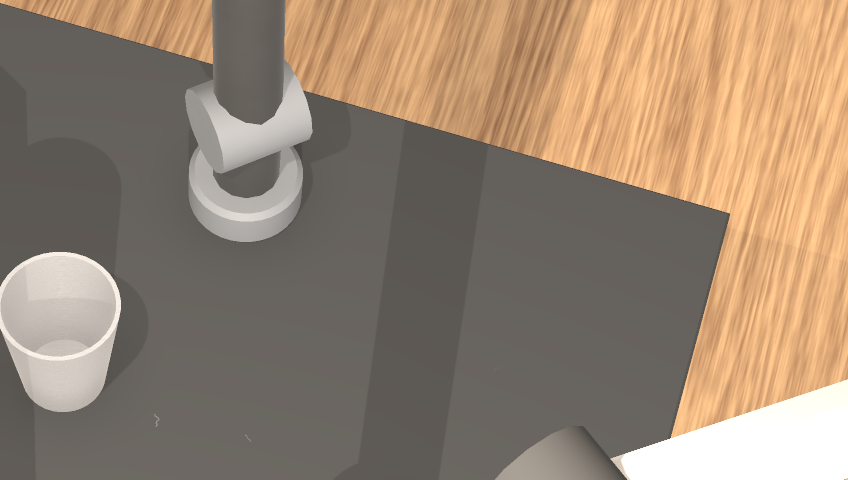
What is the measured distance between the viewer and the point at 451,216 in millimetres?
1782

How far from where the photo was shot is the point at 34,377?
64.25 inches

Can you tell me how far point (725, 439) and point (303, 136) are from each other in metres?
0.60

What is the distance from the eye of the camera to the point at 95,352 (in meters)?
1.61

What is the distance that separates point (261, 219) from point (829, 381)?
3.617ft

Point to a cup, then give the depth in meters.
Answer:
(60,324), 1.691 meters

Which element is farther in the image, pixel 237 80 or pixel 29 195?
pixel 29 195

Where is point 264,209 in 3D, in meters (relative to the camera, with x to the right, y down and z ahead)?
(-0.107, -0.020, 1.731)

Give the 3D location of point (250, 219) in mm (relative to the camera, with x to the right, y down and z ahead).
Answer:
(-116, -14, 1730)

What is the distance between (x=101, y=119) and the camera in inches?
70.79

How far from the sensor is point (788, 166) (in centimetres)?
281.6

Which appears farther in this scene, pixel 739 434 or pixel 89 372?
pixel 89 372

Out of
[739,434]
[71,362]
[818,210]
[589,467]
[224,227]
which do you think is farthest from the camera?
[818,210]

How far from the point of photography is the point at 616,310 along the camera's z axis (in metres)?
1.75

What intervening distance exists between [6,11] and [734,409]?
1081mm

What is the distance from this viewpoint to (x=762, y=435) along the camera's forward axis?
3.812ft

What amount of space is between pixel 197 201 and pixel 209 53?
3.628ft

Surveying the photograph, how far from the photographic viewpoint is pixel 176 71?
1.82 metres
